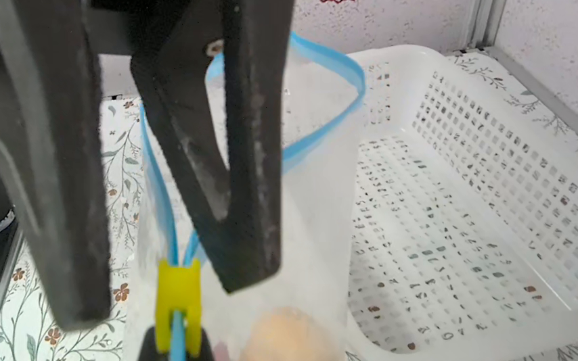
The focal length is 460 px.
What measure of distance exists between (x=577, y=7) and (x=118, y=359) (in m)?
0.71

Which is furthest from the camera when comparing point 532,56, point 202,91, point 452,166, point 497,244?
point 532,56

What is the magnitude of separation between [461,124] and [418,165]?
2.76 inches

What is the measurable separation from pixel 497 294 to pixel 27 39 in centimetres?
51.3

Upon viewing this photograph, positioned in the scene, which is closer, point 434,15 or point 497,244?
point 497,244

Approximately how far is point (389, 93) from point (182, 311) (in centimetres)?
58.5

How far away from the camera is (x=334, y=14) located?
0.79m

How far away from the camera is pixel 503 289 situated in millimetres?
511

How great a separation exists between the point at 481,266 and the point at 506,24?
0.47m

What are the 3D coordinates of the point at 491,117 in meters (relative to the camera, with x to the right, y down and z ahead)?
(0.206, -0.069, 0.544)

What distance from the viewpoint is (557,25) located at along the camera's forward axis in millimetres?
728

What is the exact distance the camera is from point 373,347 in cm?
35.1

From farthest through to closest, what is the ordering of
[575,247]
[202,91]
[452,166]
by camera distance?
[452,166], [575,247], [202,91]

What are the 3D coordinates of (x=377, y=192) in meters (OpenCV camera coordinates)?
(0.096, 0.007, 0.588)

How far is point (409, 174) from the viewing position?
0.61 m

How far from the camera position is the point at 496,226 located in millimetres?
558

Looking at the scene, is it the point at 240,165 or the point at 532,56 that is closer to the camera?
the point at 240,165

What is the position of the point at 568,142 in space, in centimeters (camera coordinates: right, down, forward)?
(33.1, -5.3, 66.0)

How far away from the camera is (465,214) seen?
0.57 m

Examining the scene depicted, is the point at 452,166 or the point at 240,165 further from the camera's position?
the point at 452,166

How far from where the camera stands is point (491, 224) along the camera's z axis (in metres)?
0.56

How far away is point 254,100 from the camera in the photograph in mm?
88
